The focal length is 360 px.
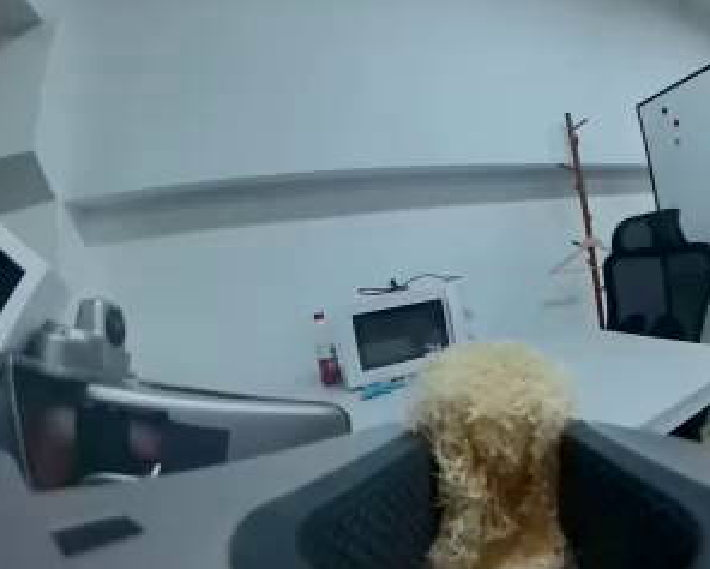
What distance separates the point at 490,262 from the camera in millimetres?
1543

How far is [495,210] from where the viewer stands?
1.544 m

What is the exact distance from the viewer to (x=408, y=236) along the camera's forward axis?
1.516 metres

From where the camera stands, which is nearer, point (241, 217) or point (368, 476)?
point (368, 476)

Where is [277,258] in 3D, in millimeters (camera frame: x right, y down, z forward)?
(-303, -99, 1476)

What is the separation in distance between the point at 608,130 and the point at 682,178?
0.585m

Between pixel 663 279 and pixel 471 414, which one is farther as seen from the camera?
pixel 663 279

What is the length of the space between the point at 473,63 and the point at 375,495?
5.772 ft

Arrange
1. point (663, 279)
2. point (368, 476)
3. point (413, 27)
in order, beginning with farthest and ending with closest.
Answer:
point (413, 27) → point (663, 279) → point (368, 476)

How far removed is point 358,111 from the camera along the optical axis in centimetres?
136.9

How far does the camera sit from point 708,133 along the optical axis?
83.7 centimetres

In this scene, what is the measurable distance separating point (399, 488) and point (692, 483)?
0.070 meters

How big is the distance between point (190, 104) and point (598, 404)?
1.598 meters

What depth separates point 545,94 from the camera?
1433 millimetres

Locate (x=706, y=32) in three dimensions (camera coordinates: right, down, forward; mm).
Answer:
(2686, -2120, 1549)

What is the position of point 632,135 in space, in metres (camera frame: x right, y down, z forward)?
(1.477, -0.834, 1.473)

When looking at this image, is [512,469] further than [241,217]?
No

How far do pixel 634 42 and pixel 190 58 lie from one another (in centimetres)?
245.4

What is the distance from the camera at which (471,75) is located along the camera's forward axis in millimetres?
1404

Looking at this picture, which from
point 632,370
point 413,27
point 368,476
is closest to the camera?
point 368,476

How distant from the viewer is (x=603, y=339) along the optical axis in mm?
898

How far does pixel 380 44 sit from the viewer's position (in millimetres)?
1375

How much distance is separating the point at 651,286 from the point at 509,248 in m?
0.680
